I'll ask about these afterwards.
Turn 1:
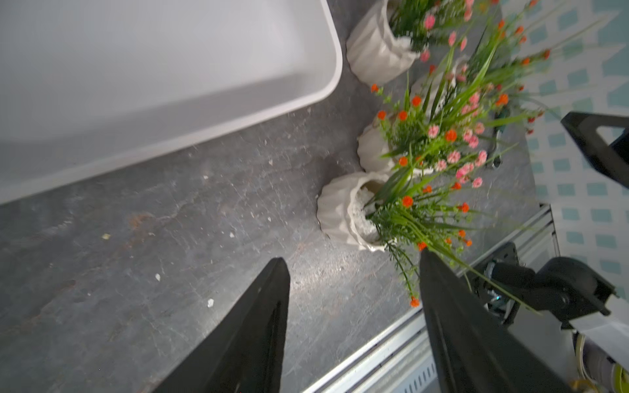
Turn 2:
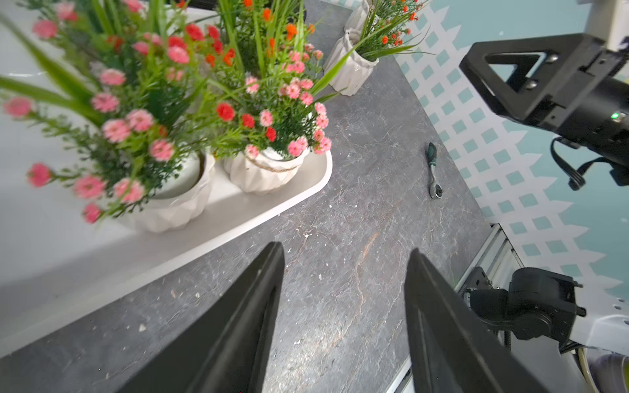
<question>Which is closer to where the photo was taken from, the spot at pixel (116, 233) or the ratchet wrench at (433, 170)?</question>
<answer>the spot at pixel (116, 233)</answer>
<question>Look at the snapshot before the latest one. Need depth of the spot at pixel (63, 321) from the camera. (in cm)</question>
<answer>18.3 centimetres</answer>
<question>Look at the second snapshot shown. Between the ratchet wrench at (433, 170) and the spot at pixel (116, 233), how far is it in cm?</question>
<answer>59.3 centimetres</answer>
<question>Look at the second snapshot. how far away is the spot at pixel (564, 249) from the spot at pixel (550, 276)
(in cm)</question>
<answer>31.2 centimetres</answer>
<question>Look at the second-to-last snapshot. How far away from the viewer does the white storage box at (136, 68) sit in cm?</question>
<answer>22.2 centimetres</answer>
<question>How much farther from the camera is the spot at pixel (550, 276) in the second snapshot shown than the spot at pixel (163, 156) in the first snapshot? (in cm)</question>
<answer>10.4 centimetres</answer>
